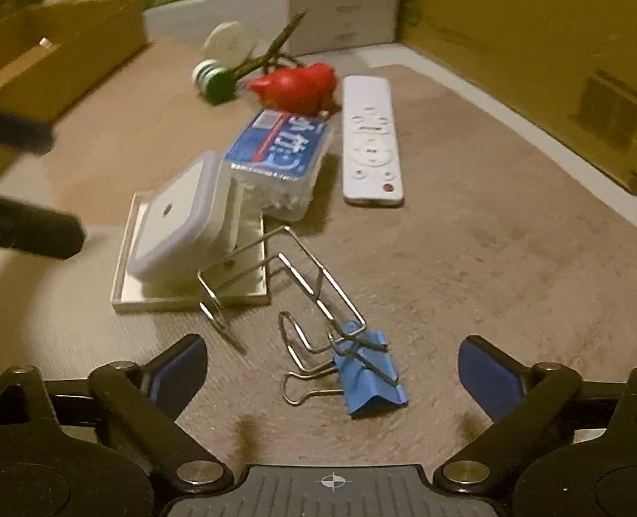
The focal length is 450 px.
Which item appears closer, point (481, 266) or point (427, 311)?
point (427, 311)

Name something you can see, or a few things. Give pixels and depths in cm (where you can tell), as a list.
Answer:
- open cardboard box (49, 68): 33.6 cm
- blue binder clip (372, 383): 18.7 cm
- wire rack (306, 285)

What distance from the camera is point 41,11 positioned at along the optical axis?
0.464 m

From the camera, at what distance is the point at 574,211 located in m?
0.283

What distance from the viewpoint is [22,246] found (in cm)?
13.6

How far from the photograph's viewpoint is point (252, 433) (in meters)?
0.190

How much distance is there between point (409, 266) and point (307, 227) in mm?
66

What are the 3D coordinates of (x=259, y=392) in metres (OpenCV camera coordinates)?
(-0.027, 0.062, 0.203)

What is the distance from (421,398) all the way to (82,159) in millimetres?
304

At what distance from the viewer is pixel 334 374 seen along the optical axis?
211mm

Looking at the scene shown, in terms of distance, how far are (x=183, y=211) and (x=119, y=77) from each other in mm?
307

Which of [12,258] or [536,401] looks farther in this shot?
[12,258]

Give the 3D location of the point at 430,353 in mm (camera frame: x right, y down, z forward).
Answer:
(55, 47, 216)

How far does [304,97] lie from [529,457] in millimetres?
310

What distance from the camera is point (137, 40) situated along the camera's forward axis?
0.458 meters

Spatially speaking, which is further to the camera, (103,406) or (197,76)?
(197,76)

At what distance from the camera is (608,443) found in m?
0.057

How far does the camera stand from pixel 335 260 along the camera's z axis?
257mm
